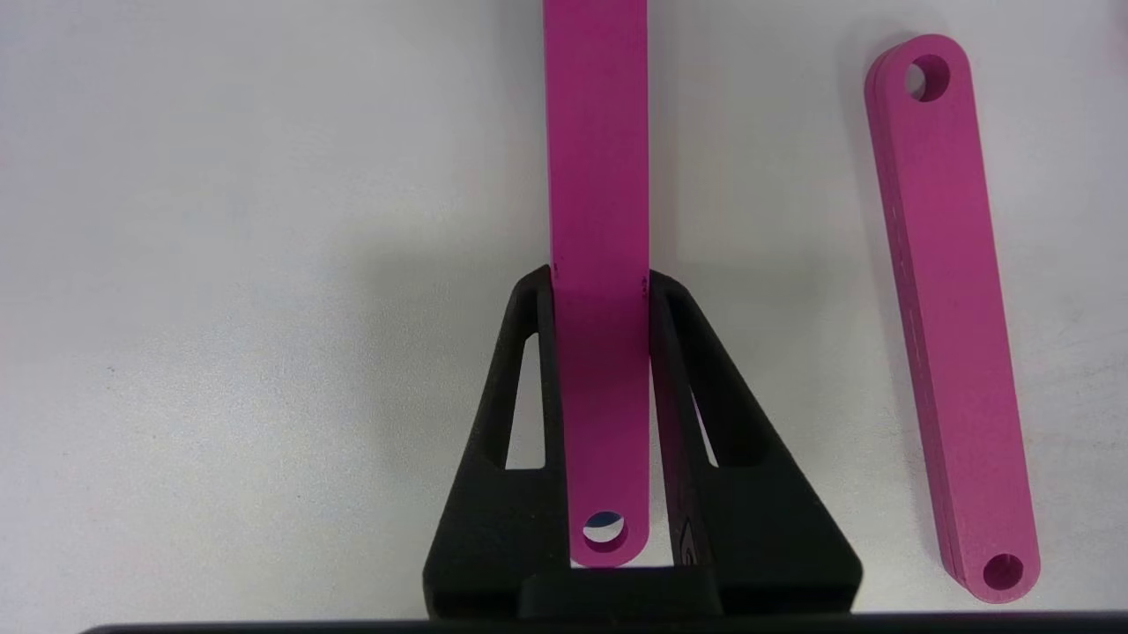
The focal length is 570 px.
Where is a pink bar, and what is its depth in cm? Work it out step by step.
Pixel: (597, 176)
Edge pixels: (552, 284), (649, 283)
Size in the image = √((649 − 552)² + (284 − 283)²) = 97 px
True size ≈ 1.9 cm
Depth = focal length × true size / size in the image = 570 × 1.9 / 97 = 11.2 cm
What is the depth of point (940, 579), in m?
0.14
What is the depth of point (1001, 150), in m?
0.12
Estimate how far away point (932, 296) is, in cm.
11.7
